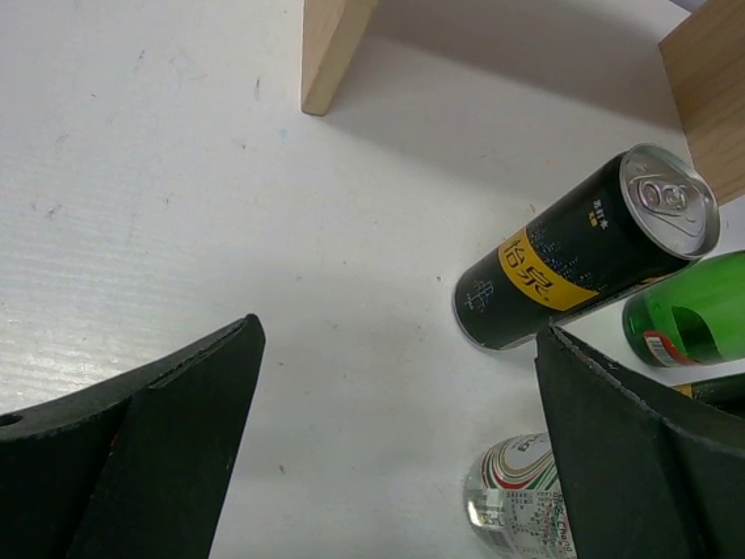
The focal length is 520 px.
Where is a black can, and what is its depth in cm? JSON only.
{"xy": [643, 219], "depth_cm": 20.0}
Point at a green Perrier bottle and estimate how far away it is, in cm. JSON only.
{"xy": [739, 305], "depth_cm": 30.5}
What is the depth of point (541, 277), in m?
0.245
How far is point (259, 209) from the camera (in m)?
0.287
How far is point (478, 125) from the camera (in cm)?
38.4
